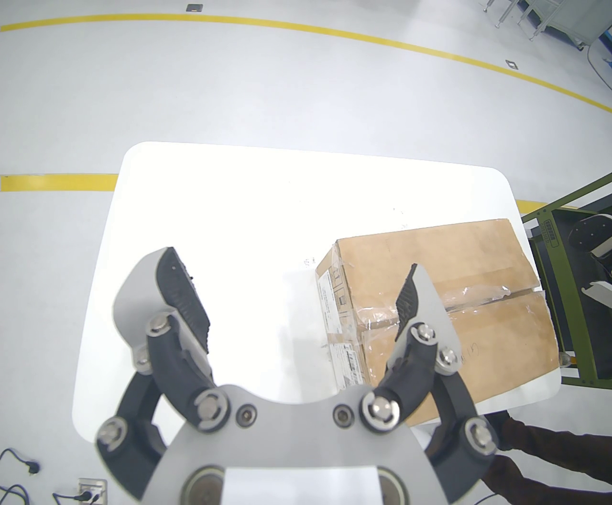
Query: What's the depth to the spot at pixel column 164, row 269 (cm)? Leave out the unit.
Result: 9.6
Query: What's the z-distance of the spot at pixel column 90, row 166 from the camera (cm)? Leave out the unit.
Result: 111.1
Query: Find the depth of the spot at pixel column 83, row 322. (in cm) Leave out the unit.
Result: 90.0
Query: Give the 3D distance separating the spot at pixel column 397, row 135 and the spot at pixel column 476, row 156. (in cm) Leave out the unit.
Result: 59.9
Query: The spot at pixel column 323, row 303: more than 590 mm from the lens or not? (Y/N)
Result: N
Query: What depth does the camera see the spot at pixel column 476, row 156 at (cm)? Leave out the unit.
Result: 151.2
